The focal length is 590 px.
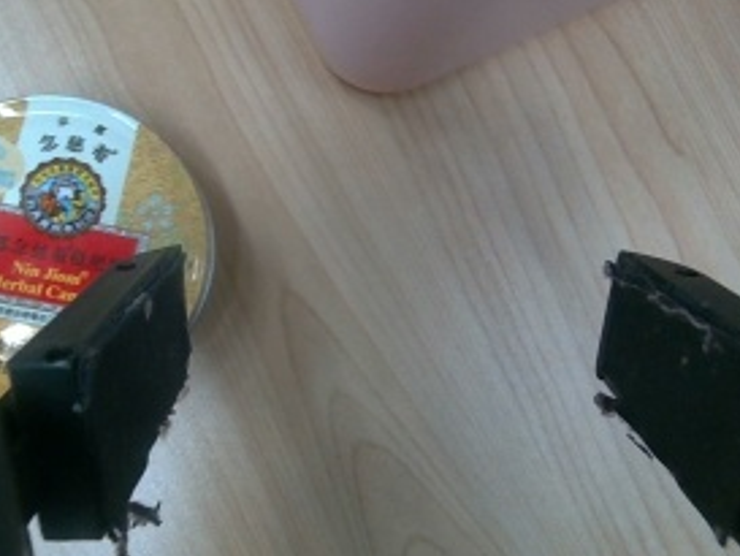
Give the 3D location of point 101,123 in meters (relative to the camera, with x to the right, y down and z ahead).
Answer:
(-0.062, -0.035, 0.130)

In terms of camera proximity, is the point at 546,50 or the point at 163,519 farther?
the point at 546,50

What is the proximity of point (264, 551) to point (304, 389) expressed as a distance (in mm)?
44

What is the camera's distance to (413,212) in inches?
6.63

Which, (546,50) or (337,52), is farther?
(546,50)

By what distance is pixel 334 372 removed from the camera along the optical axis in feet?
0.531

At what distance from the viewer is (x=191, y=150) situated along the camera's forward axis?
157mm

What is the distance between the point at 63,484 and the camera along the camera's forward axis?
0.219 ft

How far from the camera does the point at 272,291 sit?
159 millimetres

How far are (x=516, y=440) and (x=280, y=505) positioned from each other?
0.068m

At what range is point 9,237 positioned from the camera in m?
0.125

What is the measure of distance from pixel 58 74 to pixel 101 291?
0.101 m

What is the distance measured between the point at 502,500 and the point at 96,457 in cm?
13.1

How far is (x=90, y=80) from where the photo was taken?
152 millimetres

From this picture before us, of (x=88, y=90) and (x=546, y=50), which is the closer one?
(x=88, y=90)

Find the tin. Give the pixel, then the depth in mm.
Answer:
[12, 231], 125 mm

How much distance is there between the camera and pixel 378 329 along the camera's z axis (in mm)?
165

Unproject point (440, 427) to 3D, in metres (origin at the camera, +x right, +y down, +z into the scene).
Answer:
(0.019, 0.041, 0.167)
